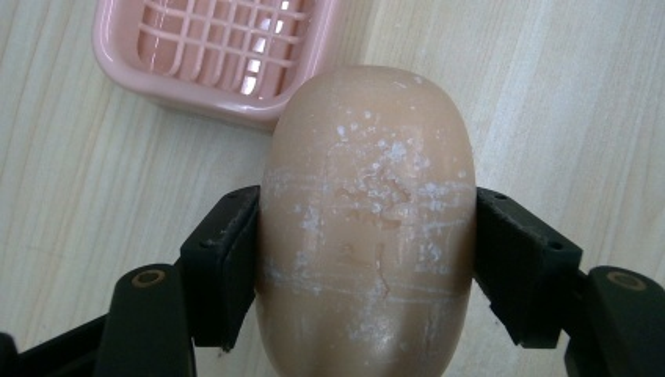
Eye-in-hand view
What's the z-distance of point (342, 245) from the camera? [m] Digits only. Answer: 0.072
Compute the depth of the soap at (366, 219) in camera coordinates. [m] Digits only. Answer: 0.072
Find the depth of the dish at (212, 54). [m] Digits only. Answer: 0.138
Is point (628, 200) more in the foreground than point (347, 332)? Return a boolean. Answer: False
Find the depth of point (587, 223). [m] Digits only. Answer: 0.149
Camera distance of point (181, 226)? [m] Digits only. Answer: 0.155
